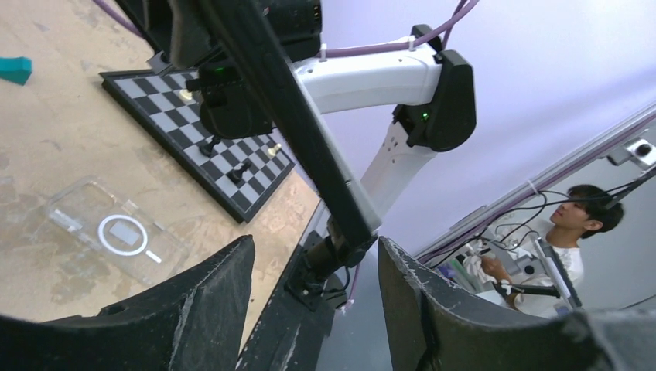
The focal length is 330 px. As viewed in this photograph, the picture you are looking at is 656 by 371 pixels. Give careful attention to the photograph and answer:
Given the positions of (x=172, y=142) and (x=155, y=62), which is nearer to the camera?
(x=155, y=62)

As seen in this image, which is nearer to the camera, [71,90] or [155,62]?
[155,62]

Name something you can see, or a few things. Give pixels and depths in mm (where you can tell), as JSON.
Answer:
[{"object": "case", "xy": [116, 232], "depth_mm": 382}, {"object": "phone", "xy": [309, 147]}]

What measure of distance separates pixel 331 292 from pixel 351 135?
396 mm

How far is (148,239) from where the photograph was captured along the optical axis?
40.9 cm

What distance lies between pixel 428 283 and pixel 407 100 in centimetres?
29.4

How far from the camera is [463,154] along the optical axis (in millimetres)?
809

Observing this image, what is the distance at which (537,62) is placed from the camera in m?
0.717

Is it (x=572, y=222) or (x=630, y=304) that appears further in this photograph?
(x=630, y=304)

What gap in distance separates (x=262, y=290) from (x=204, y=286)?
1.472ft

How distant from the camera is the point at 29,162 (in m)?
0.353

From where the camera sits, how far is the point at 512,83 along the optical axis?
0.739m

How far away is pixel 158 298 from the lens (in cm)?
8.0

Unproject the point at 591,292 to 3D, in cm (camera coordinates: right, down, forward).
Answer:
(202.7, 81.7, 257.7)

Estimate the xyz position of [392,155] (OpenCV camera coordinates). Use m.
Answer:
(0.081, -0.045, 0.455)

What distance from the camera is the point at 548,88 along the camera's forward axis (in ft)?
2.397

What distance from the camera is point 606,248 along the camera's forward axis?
96.01 inches

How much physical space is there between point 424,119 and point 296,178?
49.4 centimetres
